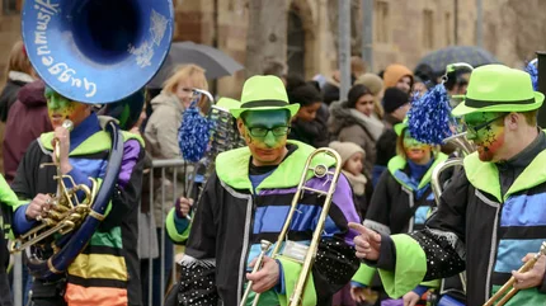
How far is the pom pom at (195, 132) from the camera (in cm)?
1152.1
